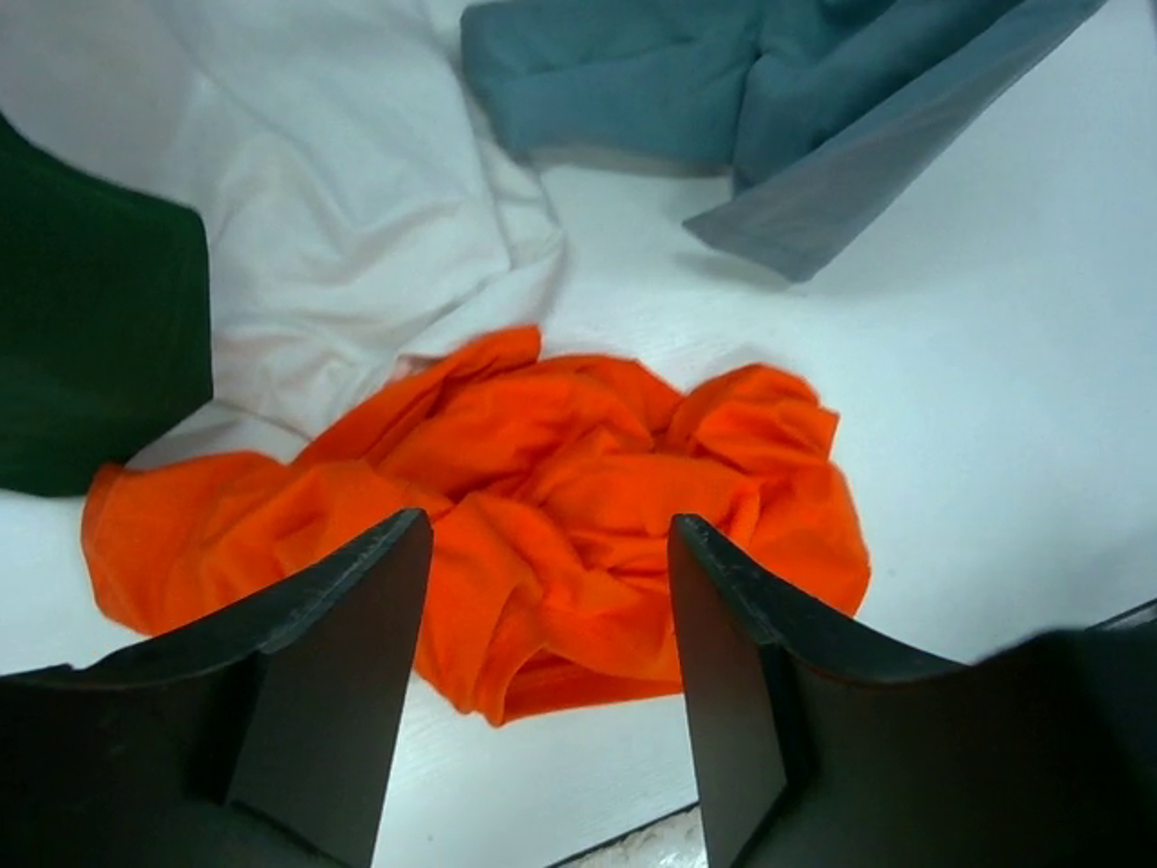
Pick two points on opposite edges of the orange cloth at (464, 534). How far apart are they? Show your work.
True size ≈ 38.8 cm
Edges: (97, 601), (834, 467)
Size in pixels = √((834 − 97)² + (601 − 467)²) = 749 px
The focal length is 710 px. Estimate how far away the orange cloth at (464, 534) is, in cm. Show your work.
Depth = focal length × true size / size in pixels = 710 × 38.8 / 749 = 36.8 cm
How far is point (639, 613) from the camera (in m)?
0.374
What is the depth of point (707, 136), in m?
0.427
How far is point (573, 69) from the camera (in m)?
0.390
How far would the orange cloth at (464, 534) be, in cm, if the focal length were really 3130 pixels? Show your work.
Depth = focal length × true size / size in pixels = 3130 × 38.8 / 749 = 162.1 cm
